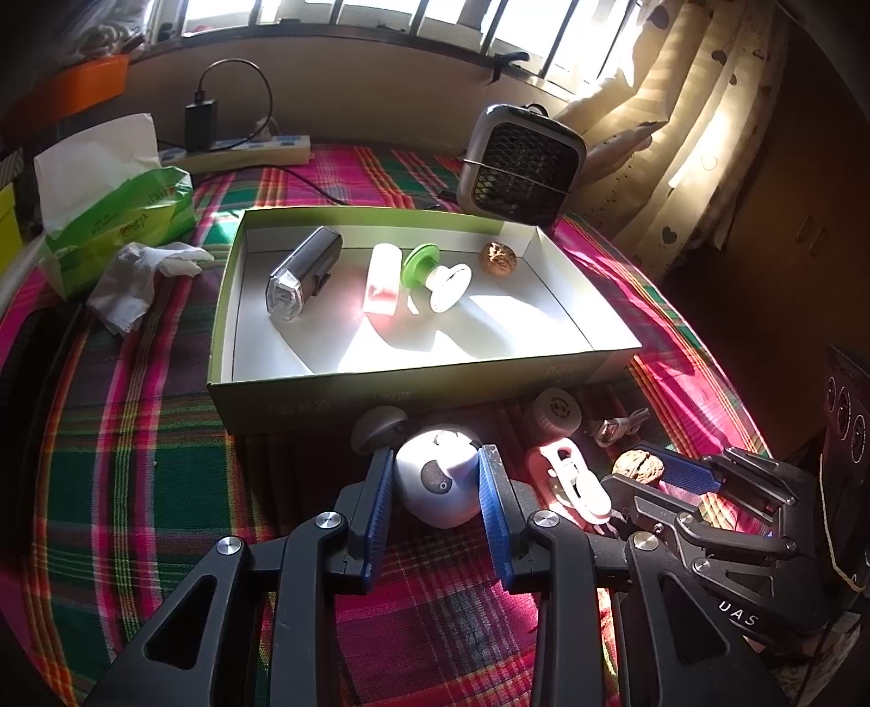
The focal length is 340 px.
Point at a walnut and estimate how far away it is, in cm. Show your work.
Position in the image: (498, 256)
Endpoints: (480, 253), (516, 267)
Size in the image = √((516 - 480)² + (267 - 253)²) = 39 px
Actual size ≈ 3.0 cm
Depth = focal length × actual size / size in the image = 340 × 3.0 / 39 = 26.2 cm
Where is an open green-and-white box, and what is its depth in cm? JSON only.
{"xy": [381, 386], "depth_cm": 13.0}
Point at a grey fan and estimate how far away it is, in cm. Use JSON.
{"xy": [522, 163], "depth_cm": 27.6}
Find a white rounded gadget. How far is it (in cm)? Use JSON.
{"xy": [435, 490], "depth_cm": 11.2}
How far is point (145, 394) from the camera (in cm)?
12.0
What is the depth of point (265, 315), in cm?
17.0
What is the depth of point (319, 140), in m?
0.446
